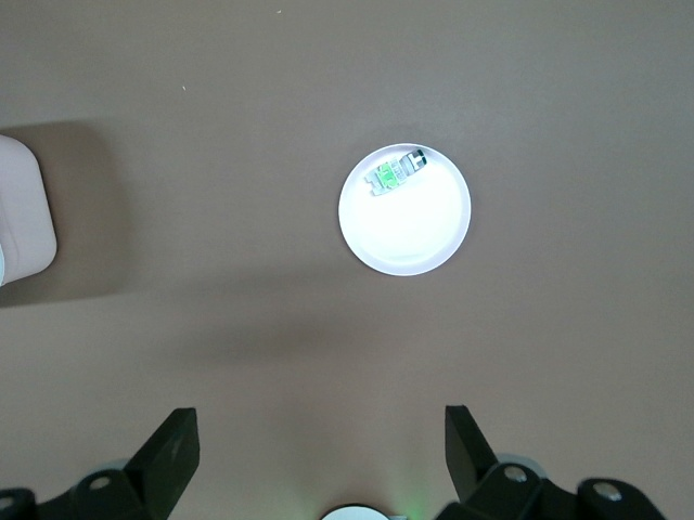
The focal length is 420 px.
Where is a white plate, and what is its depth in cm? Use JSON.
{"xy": [412, 232], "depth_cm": 60.5}
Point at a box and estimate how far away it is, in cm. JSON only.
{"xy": [21, 205], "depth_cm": 54.4}
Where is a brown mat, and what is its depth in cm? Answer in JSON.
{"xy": [217, 161], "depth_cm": 59.9}
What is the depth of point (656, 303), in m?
0.618
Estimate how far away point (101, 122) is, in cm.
59.4
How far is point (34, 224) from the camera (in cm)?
56.7
